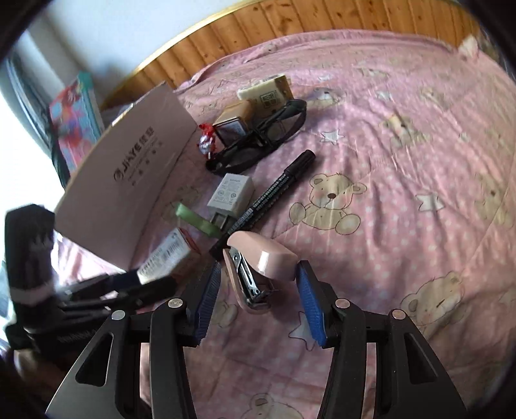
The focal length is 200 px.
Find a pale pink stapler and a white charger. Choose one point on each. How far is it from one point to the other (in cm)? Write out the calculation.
Pale pink stapler: at (258, 264), depth ≈ 10.8 cm
White charger: at (231, 193), depth ≈ 18.2 cm
Gap across the image ≈ 5.3 cm
Depth gap = 18.2 - 10.8 = 7.4 cm
Total distance = sqrt(gap across the image^2 + depth gap^2) = sqrt(5.3^2 + 7.4^2) = 9.1 cm
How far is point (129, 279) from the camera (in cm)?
16.9
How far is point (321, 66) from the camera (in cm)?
32.3
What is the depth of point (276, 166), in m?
0.205
